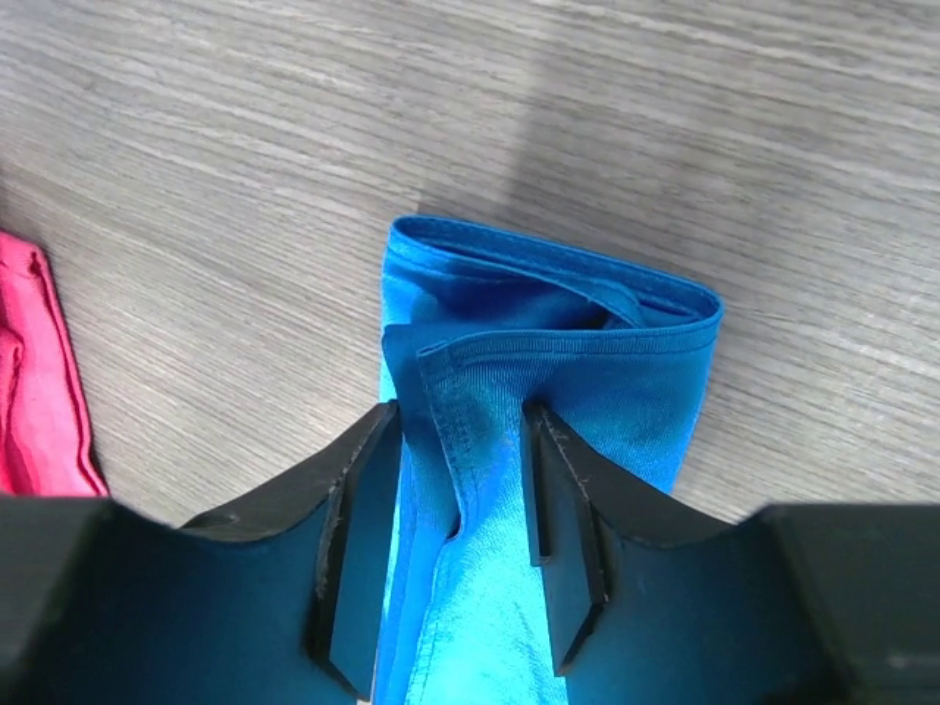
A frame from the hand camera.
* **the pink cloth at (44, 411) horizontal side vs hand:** Left
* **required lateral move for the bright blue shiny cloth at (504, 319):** Right
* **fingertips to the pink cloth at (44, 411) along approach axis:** 7 cm
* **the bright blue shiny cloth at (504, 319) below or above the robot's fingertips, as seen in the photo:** Above
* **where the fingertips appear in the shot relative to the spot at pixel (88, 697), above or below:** Above
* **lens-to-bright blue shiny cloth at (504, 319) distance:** 14 cm
